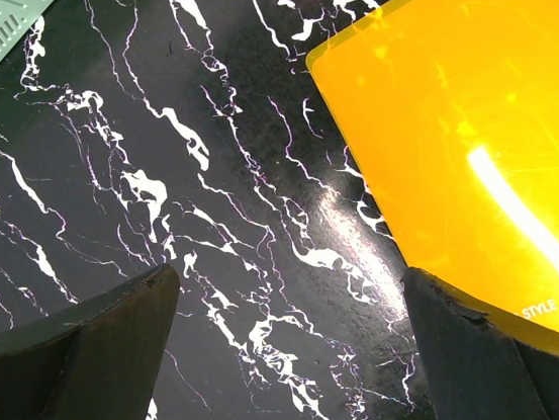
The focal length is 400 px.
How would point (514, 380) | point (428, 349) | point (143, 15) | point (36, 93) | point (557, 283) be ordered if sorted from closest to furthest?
point (514, 380) < point (428, 349) < point (557, 283) < point (143, 15) < point (36, 93)

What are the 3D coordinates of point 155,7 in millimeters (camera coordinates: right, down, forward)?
(-84, -137, 273)

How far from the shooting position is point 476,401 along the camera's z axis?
8.7 centimetres

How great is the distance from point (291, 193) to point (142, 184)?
0.117 meters

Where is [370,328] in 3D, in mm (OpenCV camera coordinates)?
(67, 87, 285)

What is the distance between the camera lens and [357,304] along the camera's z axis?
28.4 cm

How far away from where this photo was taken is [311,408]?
0.313 meters

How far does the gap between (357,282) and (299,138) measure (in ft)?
0.361

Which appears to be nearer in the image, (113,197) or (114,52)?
(114,52)

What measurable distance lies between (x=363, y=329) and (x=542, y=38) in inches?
8.55

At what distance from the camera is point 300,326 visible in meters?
0.299

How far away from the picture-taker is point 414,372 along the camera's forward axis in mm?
285

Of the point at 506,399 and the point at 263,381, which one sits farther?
the point at 263,381

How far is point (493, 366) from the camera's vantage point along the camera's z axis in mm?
80

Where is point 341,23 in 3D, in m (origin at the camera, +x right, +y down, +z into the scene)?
(0.039, -0.116, 0.247)

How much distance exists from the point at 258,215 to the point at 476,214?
148mm

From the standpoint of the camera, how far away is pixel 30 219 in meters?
0.337

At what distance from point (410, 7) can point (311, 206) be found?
0.138 m

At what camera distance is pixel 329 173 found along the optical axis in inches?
10.57

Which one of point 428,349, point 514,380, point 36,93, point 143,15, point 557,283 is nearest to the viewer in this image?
point 514,380

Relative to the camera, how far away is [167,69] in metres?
0.280

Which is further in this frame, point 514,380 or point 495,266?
point 495,266
